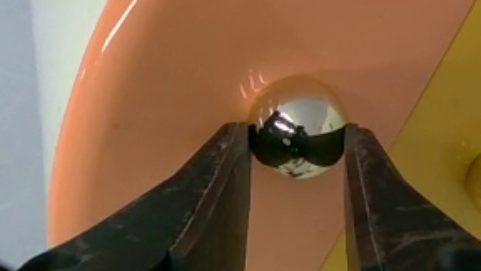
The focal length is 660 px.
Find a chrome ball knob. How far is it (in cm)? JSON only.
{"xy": [296, 117], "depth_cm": 14.2}
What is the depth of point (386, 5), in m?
0.145
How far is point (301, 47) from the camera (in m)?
0.142
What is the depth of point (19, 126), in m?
0.496
